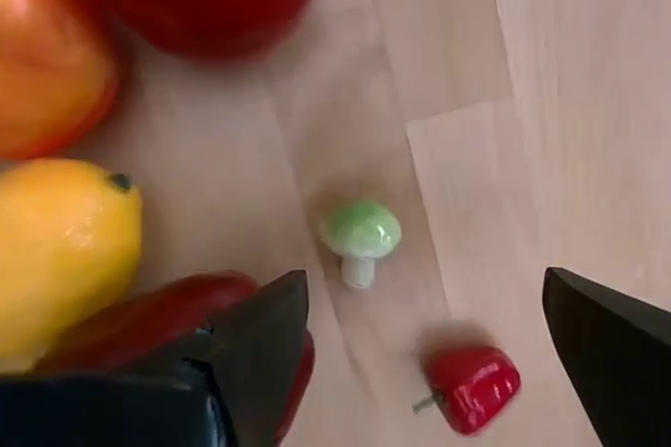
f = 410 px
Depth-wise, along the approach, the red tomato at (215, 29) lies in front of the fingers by 2.5 cm.
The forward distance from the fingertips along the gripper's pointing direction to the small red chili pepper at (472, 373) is 3.8 cm.
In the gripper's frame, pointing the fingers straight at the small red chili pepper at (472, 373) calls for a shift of 2.7 cm to the right and 6.0 cm down.
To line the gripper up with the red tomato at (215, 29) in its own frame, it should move 5.6 cm to the left and 6.7 cm up.
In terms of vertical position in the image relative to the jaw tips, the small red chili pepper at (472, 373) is further down.
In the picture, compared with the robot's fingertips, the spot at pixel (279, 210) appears higher.
